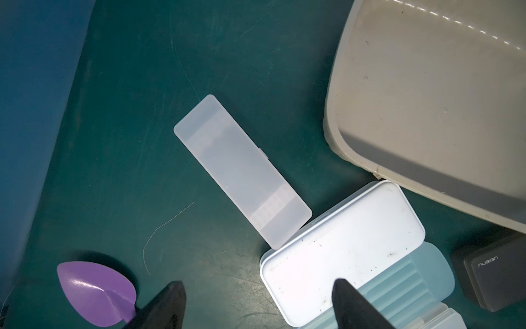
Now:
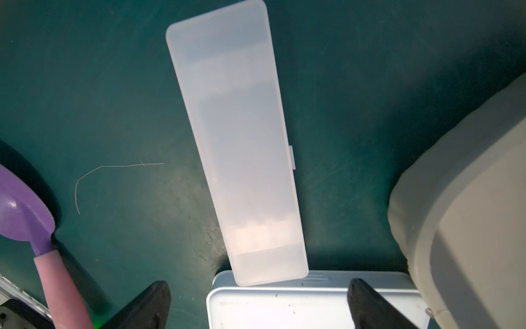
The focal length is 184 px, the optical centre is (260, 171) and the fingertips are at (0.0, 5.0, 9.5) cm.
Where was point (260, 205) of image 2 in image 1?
[260, 187]
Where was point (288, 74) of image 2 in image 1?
[239, 117]
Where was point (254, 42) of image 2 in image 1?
[215, 112]
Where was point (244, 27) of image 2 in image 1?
[207, 109]
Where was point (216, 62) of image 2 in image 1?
[202, 131]
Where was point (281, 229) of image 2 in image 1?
[279, 195]
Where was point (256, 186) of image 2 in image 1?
[252, 180]
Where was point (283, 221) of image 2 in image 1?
[278, 190]
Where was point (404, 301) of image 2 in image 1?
[378, 191]
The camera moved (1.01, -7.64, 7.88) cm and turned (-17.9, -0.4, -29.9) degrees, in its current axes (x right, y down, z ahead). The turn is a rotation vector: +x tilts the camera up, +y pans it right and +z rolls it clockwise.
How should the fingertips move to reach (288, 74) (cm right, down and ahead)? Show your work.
Match in image 1: (239, 117)
Lens distortion: small
With the camera's turn undone = (239, 117) rotated by (17.9, 0.4, 29.9) degrees = (288, 45)
Disparity in y = 45 - 74 = -29 px
Pixels from centre = 45 - 171 = -126 px
Depth = (focal length · move down - pixels from centre · move ahead) / disparity = (184 · (-7.64) - (-126) · 7.88) / (-29) = (-1405.76 - (-992.88)) / (-29) = -412.88 / (-29) = 14.2 cm
Right of the camera ≈ 2.2 cm
Down from the camera ≈ -7.0 cm
From the fingertips = (right, down, depth) - fingertips = (2.2, -7.0, 14.2) - (0.0, 5.0, 9.5) = (2.2, -12.0, 4.7) cm
If I closed now, would that point be between the fingertips? no
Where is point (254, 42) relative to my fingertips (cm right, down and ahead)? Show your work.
Match in image 1: (215, 112)
Lens distortion: small
With the camera's turn undone = (215, 112) rotated by (17.9, 0.4, 29.9) degrees = (267, 23)
Disparity in y = 23 - 42 = -19 px
Pixels from centre = 23 - 171 = -148 px
Depth = (focal length · move down - pixels from centre · move ahead) / disparity = (184 · (-7.64) - (-148) · 7.88) / (-19) = (-1405.76 - (-1166.24)) / (-19) = -239.52 / (-19) = 12.6 cm
Right of the camera ≈ -0.4 cm
Down from the camera ≈ -8.3 cm
From the fingertips = (right, down, depth) - fingertips = (-0.4, -8.3, 12.6) - (0.0, 5.0, 9.5) = (-0.4, -13.3, 3.1) cm
If I closed now, would that point be between the fingertips? no
